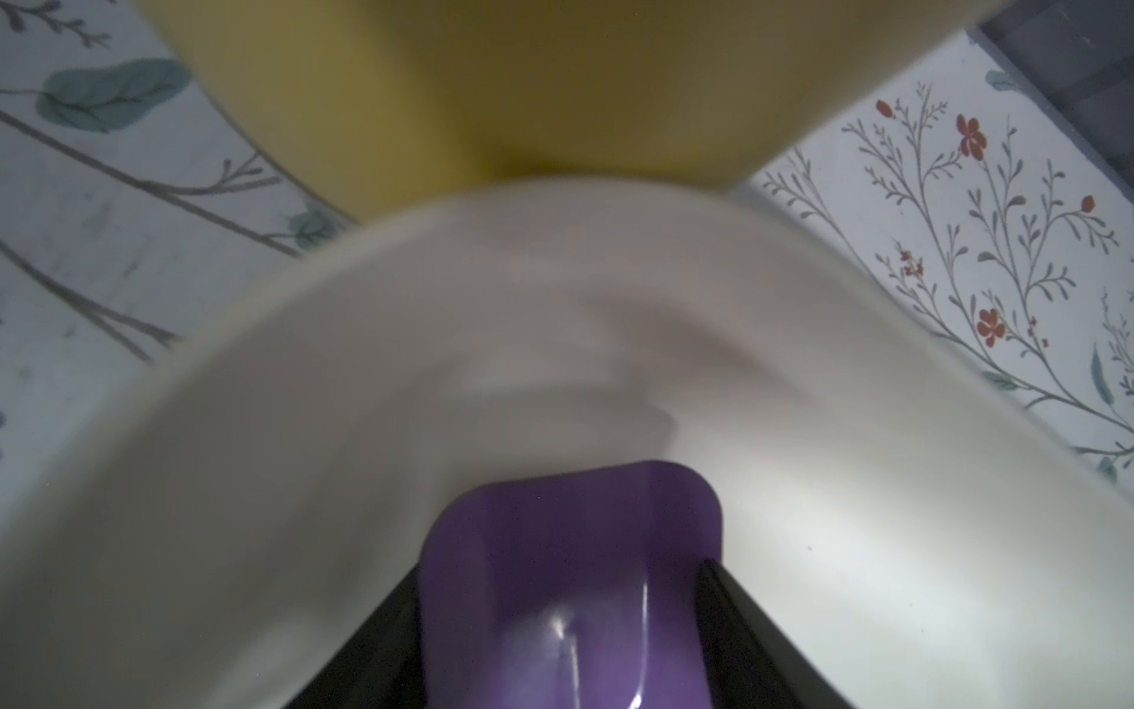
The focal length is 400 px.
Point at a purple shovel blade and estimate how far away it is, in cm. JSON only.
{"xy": [561, 631], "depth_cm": 7.2}
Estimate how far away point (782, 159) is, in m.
0.141
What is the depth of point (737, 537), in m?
0.117
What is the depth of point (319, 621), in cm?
9.1
